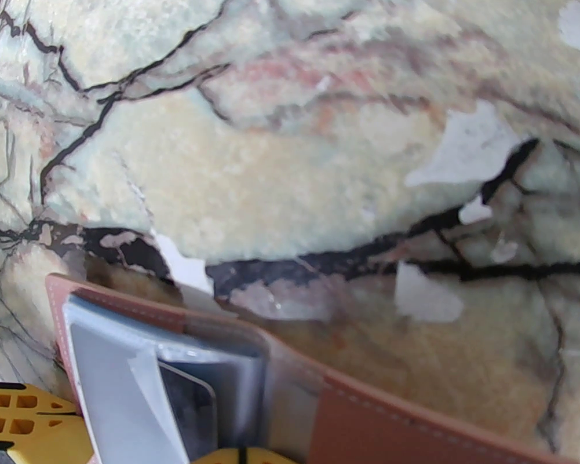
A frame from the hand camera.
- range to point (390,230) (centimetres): 8
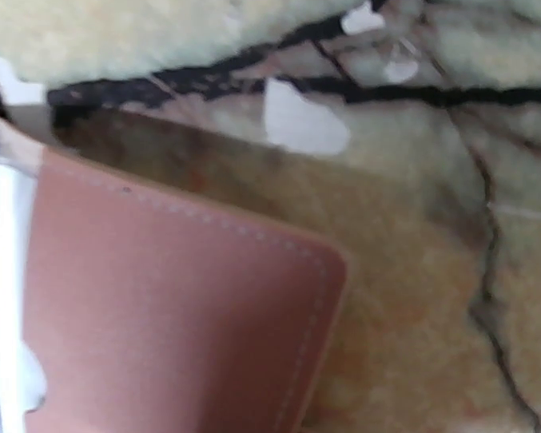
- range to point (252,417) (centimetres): 9
